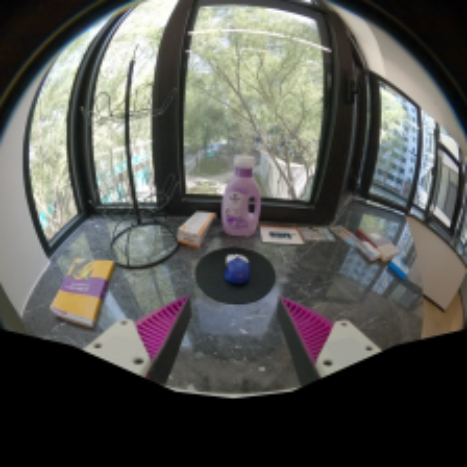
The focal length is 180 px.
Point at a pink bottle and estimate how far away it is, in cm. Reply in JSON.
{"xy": [236, 219], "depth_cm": 60.5}
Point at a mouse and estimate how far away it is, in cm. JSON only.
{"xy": [236, 265], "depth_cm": 44.1}
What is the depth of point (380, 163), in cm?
98.1
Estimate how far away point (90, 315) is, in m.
0.28
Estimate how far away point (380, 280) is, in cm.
45.5
